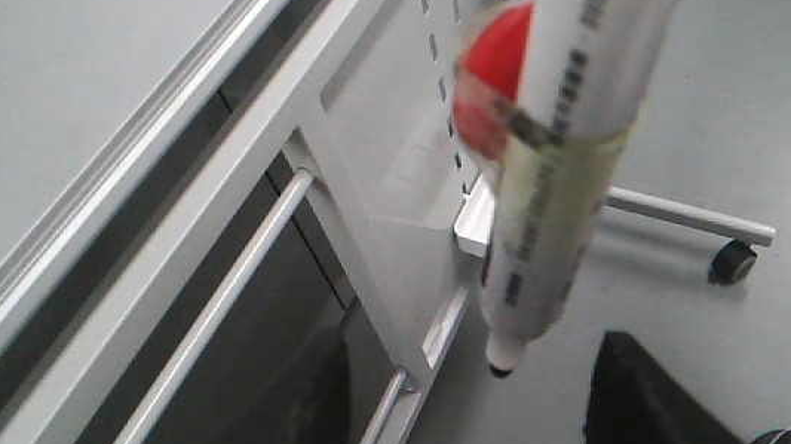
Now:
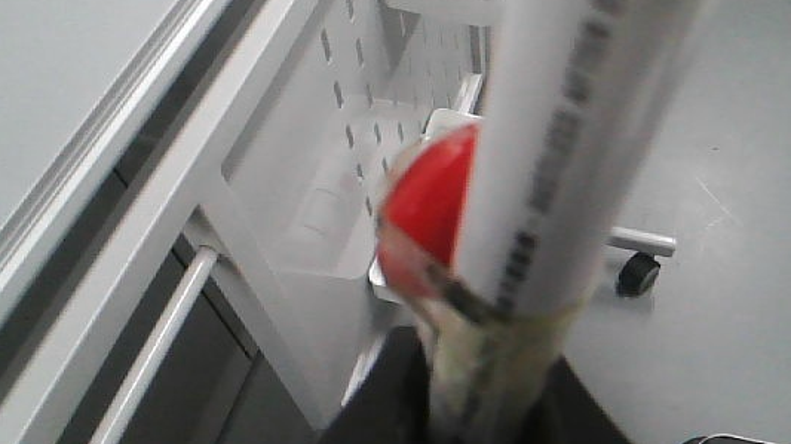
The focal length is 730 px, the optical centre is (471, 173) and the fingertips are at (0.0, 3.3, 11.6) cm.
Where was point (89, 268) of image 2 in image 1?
[198, 172]
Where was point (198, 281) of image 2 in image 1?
[295, 199]
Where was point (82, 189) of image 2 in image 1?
[198, 92]
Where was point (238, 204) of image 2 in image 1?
[334, 135]
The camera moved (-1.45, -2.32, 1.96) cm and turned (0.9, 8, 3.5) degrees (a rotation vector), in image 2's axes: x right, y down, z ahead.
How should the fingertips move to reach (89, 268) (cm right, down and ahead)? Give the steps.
Match in image 1: (198, 172)
Lens distortion: small
With the camera's turn undone = (198, 172) rotated by (-0.9, -8, -3.5) degrees = (75, 205)
Disparity in y = 205 - 268 = -63 px
Pixels from centre = 205 - 173 = 32 px
Depth = (focal length * move down - pixels from centre * move ahead) / disparity = (730 * (-2.32) - 32 * 1.96) / (-63) = (-1693.6 - 62.72) / (-63) = -1756.32 / (-63) = 27.9 cm
Right of the camera ~ -14.5 cm
Down from the camera ~ 3.5 cm
From the fingertips = (right, down, depth) - fingertips = (-14.5, 3.5, 27.9) - (0.0, 3.3, 11.6) = (-14.5, 0.2, 16.3) cm
Between the fingers? no
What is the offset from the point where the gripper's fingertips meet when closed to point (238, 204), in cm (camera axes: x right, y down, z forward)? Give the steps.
Match in image 1: (334, 135)
Lens distortion: small
With the camera's turn undone = (334, 135) rotated by (-0.9, -8, -3.5) degrees = (223, 157)
Disparity in y = 157 - 204 = -47 px
Pixels from centre = 157 - 173 = -16 px
Depth = (focal length * move down - pixels from centre * move ahead) / disparity = (730 * (-2.32) - (-16) * 1.96) / (-47) = (-1693.6 - (-31.36)) / (-47) = -1662.24 / (-47) = 35.4 cm
Right of the camera = (x - centre x) * depth / focal length = (238 - 471) * 35.4 / 730 = -11.3 cm
Down from the camera = (y - centre y) * depth / focal length = (204 - 173) * 35.4 / 730 = 1.5 cm
From the fingertips = (right, down, depth) - fingertips = (-11.3, 1.5, 35.4) - (0.0, 3.3, 11.6) = (-11.3, -1.8, 23.8) cm
Between the fingers? no
